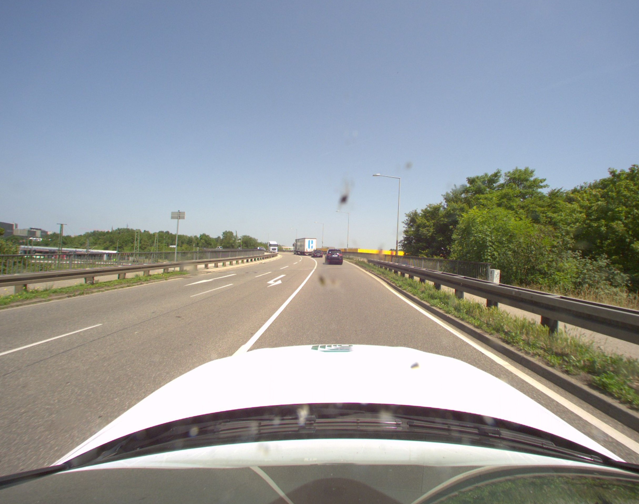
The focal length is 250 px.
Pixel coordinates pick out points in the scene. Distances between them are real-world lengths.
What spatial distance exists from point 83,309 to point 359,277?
1106 centimetres

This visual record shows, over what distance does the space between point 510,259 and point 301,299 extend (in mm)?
7570

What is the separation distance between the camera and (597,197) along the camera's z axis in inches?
432

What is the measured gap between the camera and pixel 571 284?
8931 millimetres

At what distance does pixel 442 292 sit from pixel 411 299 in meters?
0.93

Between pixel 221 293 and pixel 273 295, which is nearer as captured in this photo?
pixel 273 295

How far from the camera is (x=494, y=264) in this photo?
978 centimetres

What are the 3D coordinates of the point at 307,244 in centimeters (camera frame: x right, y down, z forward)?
(-249, -174, 5623)

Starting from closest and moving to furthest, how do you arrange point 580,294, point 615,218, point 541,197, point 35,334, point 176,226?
point 35,334 < point 580,294 < point 615,218 < point 176,226 < point 541,197

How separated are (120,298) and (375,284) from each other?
924 centimetres

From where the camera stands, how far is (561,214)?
13550mm

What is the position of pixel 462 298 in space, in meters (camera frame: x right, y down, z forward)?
(3.65, 1.16, 6.36)

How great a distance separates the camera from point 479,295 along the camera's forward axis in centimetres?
503

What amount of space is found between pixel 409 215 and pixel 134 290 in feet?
73.6

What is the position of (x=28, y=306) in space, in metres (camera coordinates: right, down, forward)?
(-7.81, 1.44, 7.16)

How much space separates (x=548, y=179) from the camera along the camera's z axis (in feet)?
69.4

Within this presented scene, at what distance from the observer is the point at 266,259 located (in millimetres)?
34370

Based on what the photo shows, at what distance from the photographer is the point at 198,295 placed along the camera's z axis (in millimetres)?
8755

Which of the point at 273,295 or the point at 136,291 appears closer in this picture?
the point at 273,295

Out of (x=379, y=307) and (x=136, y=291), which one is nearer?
(x=379, y=307)

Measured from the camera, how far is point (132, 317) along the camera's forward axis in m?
5.90

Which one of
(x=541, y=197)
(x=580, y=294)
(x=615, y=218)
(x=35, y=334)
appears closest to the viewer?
(x=35, y=334)

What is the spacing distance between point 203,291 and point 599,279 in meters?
13.7
